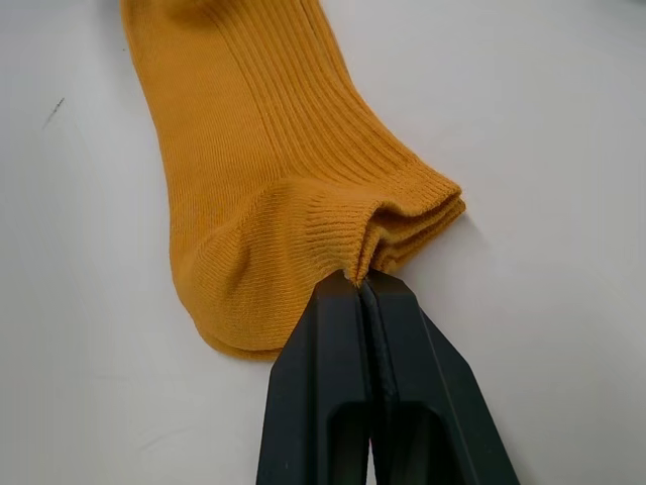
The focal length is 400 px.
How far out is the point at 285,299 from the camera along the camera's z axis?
0.114m

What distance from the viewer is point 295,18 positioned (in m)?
0.166

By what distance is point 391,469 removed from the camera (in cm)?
6.2

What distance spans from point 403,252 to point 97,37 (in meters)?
0.203

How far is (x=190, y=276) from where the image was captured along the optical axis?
0.401 ft

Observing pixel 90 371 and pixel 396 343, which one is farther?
pixel 90 371

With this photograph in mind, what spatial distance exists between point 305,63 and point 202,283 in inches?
3.84

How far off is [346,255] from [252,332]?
4.3 cm

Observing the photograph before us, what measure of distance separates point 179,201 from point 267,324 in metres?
0.062

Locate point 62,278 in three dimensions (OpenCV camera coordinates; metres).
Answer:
(-0.100, 0.014, 0.150)

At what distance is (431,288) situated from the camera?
0.381 ft

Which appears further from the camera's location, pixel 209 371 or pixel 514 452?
pixel 209 371

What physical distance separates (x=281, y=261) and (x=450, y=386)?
6.6 centimetres

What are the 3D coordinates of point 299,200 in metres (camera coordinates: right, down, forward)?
(-0.007, -0.012, 0.112)

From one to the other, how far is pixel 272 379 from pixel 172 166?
4.60 inches

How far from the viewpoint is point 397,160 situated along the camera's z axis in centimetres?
12.7

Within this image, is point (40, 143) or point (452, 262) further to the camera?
point (40, 143)

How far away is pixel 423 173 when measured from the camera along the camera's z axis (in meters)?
0.121

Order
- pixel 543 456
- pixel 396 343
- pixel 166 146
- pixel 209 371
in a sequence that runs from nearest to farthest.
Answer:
pixel 396 343 < pixel 543 456 < pixel 209 371 < pixel 166 146

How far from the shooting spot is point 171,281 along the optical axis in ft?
0.453

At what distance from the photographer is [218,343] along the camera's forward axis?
124mm

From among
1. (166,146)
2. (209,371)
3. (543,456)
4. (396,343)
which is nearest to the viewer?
(396,343)

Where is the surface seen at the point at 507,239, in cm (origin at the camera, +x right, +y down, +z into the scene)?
(5.7, 0.0, 11.9)
